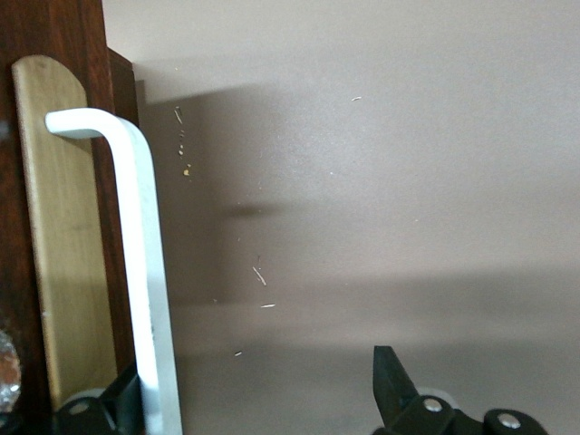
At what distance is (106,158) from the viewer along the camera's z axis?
0.157m

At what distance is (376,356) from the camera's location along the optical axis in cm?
14.2

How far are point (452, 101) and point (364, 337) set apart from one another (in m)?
0.178

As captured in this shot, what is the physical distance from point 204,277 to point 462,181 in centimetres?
20.6

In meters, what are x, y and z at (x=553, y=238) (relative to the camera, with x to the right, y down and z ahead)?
(0.172, 0.011, 0.230)

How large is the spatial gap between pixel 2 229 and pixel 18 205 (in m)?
0.010

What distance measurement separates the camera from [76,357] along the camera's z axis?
13.0 cm

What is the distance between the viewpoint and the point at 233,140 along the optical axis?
0.890 feet

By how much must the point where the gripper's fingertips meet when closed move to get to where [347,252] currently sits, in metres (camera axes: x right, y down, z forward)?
(0.051, -0.040, 0.094)

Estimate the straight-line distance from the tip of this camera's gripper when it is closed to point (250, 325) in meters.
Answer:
0.117

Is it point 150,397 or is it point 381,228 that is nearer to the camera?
point 150,397

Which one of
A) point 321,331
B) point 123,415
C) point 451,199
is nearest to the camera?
point 123,415

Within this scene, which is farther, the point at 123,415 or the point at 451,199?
the point at 451,199

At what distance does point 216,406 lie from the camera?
0.287m

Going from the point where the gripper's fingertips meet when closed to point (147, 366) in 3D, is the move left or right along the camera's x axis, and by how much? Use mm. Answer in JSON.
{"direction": "left", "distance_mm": 41}

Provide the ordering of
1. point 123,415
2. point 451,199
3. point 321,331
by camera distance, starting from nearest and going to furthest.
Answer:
1. point 123,415
2. point 451,199
3. point 321,331

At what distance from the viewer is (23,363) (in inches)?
4.64

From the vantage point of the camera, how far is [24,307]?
0.120m

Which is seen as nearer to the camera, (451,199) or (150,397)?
(150,397)

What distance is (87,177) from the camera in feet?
0.475

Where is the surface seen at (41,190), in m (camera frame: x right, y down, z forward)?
(-0.090, -0.011, 0.125)

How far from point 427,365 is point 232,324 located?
14.9 cm

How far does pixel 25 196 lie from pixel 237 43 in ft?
0.647

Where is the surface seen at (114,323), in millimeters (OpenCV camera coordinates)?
(-77, 44, 150)

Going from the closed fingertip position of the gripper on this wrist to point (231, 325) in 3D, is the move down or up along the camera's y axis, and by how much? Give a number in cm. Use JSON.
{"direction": "down", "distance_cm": 2.1}

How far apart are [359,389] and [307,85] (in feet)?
0.752

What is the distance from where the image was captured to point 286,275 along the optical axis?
0.269 meters
